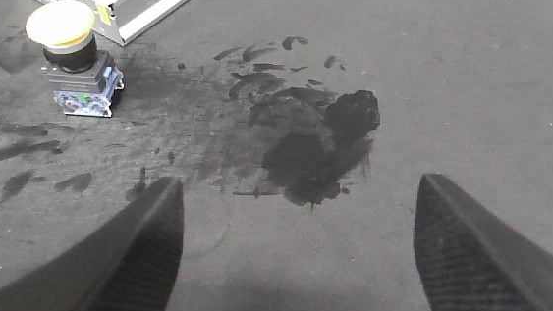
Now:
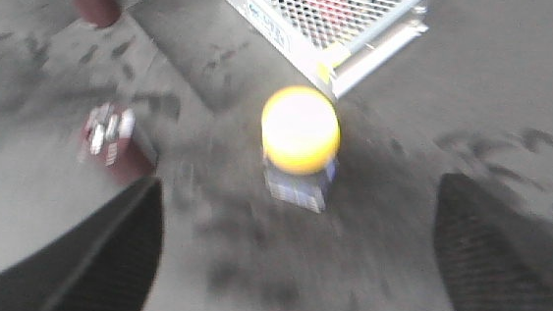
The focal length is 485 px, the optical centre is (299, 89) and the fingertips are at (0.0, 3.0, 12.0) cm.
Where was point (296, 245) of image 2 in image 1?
[88, 144]
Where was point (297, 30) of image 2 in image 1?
out of view
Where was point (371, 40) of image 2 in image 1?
out of view
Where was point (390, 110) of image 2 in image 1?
[175, 44]
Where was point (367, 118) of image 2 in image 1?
[155, 52]
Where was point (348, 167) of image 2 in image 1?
[137, 86]
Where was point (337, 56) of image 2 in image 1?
out of view
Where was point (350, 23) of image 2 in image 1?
out of view
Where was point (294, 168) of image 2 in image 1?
[61, 46]
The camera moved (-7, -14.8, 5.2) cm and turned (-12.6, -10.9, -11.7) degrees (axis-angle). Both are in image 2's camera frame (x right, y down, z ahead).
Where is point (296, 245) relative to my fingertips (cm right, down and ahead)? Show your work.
Match in image 1: (88, 144)
Lens distortion: small
Corrected for the turn = (88, 144) rotated by (12.6, 10.9, 11.7) degrees = (193, 5)
Disparity in y = 5 - 245 = -240 px
Pixels from centre = 5 - 89 = -84 px
Depth = (focal length * move down - pixels from centre * move ahead) / disparity = (485 * (-14.8) - (-84) * 5.2) / (-240) = (-7178 - (-436.8)) / (-240) = -6741.2 / (-240) = 28.1 cm
Right of the camera = (x - centre x) * depth / focal length = (296 - 299) * 28.1 / 485 = -0.2 cm
Down from the camera = (y - centre y) * depth / focal length = (245 - 89) * 28.1 / 485 = 9.0 cm
From the fingertips = (right, down, depth) - fingertips = (-0.2, 9.0, 28.1) - (0.0, 3.0, 12.0) = (-0.2, 6.0, 16.1) cm
Between the fingers? no
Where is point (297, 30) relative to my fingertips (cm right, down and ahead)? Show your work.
Match in image 1: out of view, so can't triangulate
Depth by eye ≈ 32.1 cm
Right of the camera = (x - centre x) * depth / focal length = (297 - 299) * 32.1 / 485 = -0.1 cm
Down from the camera = (y - centre y) * depth / focal length = (30 - 89) * 32.1 / 485 = -3.9 cm
From the fingertips = (right, down, depth) - fingertips = (-0.1, -3.9, 32.1) - (0.0, 3.0, 12.0) = (-0.1, -6.9, 20.1) cm
Between the fingers? no
